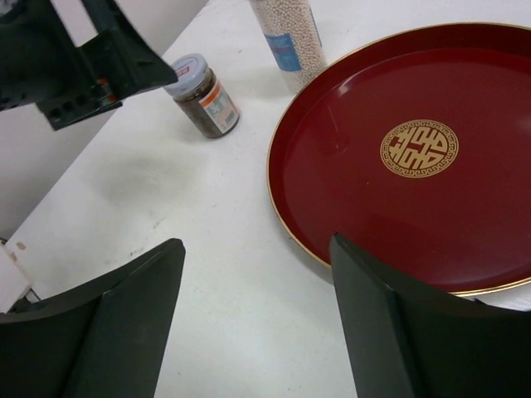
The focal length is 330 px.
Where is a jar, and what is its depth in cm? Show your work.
Pixel: (200, 94)
Edges: (176, 61), (225, 134)
Apparent size = √((225 − 176)² + (134 − 61)²) = 88 px
Actual size ≈ 10.8 cm
Distance from the camera = focal length × actual size / apparent size = 330 × 10.8 / 88 = 40.5 cm
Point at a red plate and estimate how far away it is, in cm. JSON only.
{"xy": [401, 152], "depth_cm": 32.2}
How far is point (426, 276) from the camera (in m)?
0.257
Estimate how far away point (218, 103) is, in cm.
41.1
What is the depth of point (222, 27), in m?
0.606
